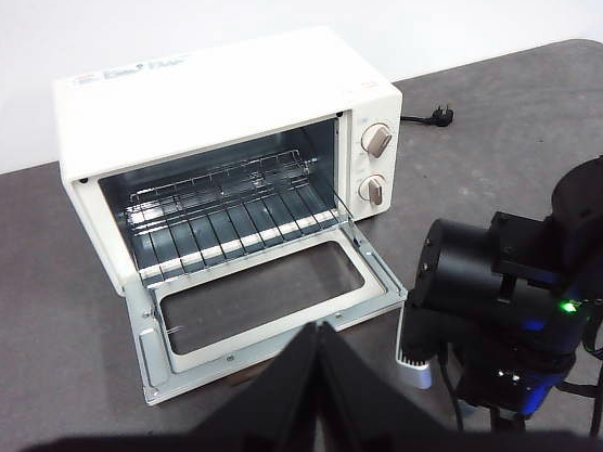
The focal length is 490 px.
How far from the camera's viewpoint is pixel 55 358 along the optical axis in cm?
56.1

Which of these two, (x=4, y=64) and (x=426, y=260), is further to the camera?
(x=4, y=64)

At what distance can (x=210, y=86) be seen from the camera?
57.2cm

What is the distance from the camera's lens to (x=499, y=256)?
0.32 meters

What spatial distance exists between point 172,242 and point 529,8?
854 mm

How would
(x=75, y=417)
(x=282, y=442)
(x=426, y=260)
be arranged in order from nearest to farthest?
(x=282, y=442) < (x=426, y=260) < (x=75, y=417)

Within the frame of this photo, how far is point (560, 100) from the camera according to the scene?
0.90m

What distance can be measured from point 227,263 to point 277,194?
0.449 feet

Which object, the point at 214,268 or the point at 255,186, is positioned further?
the point at 255,186

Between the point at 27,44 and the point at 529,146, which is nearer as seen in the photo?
the point at 27,44

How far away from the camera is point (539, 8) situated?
1.00 m

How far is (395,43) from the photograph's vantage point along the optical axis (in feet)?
3.07

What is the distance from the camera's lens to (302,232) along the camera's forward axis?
628 millimetres

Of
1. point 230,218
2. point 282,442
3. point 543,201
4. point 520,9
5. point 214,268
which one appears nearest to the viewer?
point 282,442

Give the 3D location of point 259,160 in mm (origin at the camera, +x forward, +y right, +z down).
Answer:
(723, -61, -95)

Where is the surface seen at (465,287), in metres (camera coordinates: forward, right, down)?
(0.327, 0.111, 0.042)

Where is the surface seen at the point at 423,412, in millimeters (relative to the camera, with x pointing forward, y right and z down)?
(82, 21, 32)

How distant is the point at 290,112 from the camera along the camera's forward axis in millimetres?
520

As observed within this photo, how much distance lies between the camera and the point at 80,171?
1.521 ft

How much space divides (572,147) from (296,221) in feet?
1.61

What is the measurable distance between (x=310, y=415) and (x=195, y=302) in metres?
0.52

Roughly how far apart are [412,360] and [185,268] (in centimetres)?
30.3

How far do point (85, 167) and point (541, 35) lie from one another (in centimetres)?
98.3
